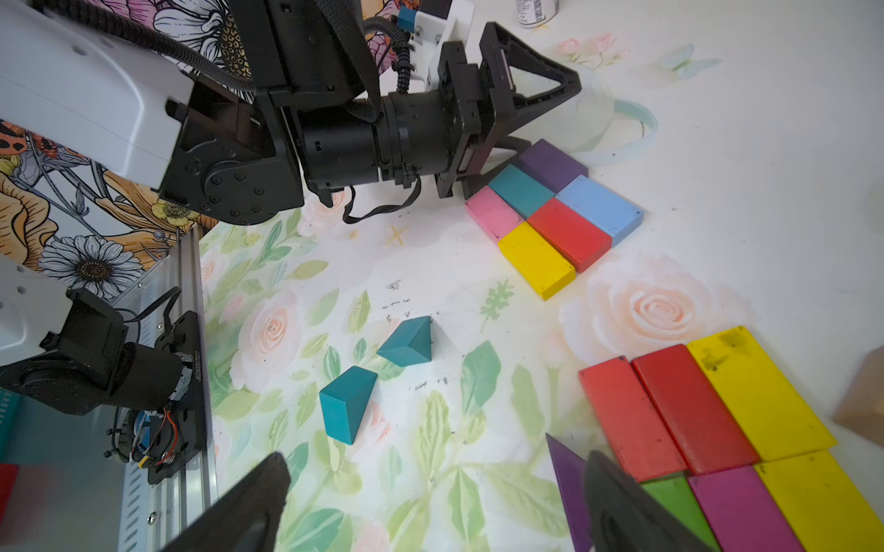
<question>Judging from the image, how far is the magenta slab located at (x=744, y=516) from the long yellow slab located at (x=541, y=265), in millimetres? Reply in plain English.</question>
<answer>Taking depth into account, the magenta slab located at (x=744, y=516) and the long yellow slab located at (x=541, y=265) are 162 millimetres apart.</answer>
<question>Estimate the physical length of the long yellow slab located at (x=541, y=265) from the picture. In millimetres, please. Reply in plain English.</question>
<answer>Judging from the image, the long yellow slab located at (x=541, y=265) is about 60 millimetres long.</answer>
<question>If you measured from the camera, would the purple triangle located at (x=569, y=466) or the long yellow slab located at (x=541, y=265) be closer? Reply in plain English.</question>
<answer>Between the purple triangle located at (x=569, y=466) and the long yellow slab located at (x=541, y=265), the one more in the foreground is the purple triangle.</answer>
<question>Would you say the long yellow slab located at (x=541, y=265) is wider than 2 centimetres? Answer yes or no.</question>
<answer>yes</answer>
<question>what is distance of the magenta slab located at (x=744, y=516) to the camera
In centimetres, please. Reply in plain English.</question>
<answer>In camera coordinates, the magenta slab located at (x=744, y=516) has a depth of 14.4 centimetres.</answer>
